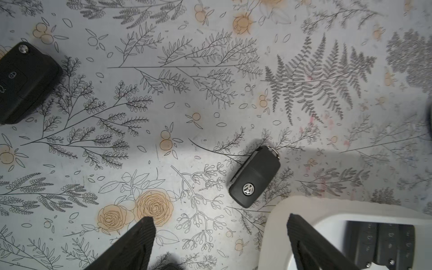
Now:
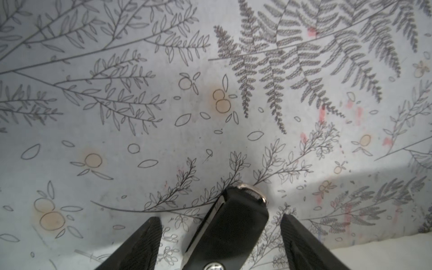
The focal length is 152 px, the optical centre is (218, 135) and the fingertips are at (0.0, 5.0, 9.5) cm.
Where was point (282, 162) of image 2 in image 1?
[288, 141]
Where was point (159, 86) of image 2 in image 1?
[236, 87]
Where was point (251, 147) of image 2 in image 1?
[273, 128]
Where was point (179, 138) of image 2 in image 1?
[239, 115]
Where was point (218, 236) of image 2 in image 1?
[254, 168]
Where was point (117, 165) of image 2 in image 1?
[206, 121]
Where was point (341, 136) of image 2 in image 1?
[321, 134]
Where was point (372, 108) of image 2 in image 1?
[338, 122]
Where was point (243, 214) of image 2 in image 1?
[268, 160]
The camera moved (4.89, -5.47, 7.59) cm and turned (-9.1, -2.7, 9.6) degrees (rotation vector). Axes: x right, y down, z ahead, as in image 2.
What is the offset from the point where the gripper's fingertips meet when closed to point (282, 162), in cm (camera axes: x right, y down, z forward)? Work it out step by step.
In image 1: (288, 141)
Lens distortion: small
With the camera's turn undone = (288, 141) rotated by (9.1, 2.7, -9.6) degrees = (296, 104)
Parallax in y = 104 − 162 = -58 px
Pixels from centre = 104 − 135 = -31 px
Depth = (focal length × move down − pixels from centre × move ahead) ÷ parallax = (152 × (-5.47) − (-31) × 7.59) ÷ (-58) = (-831.44 − (-235.29)) ÷ (-58) = -596.15 ÷ (-58) = 10.3 cm
Right of the camera = (x − centre x) × depth ÷ focal length = (282 − 218) × 10.3 ÷ 152 = 4.3 cm
Down from the camera = (y − centre y) × depth ÷ focal length = (162 − 135) × 10.3 ÷ 152 = 1.8 cm
From the fingertips = (right, down, depth) − fingertips = (4.3, 1.8, 10.3) − (0.0, 5.0, 9.5) = (4.3, -3.2, 0.8) cm
Is that point where the fingertips would close? no
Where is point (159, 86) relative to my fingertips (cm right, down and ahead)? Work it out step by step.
In image 1: (236, 87)
Lens distortion: small
With the camera's turn undone = (236, 87) rotated by (9.1, 2.7, -9.6) degrees = (234, 55)
Parallax in x = 234 − 159 = 75 px
Pixels from centre = 234 − 218 = 16 px
Depth = (focal length × move right − pixels from centre × move ahead) ÷ parallax = (152 × 4.89 − 16 × 7.59) ÷ 75 = (743.28 − 121.44) ÷ 75 = 621.84 ÷ 75 = 8.3 cm
Right of the camera ≈ -3.2 cm
Down from the camera ≈ -2.5 cm
From the fingertips = (right, down, depth) − fingertips = (-3.2, -2.5, 8.3) − (0.0, 5.0, 9.5) = (-3.2, -7.5, -1.2) cm
Is that point where the fingertips would close? no
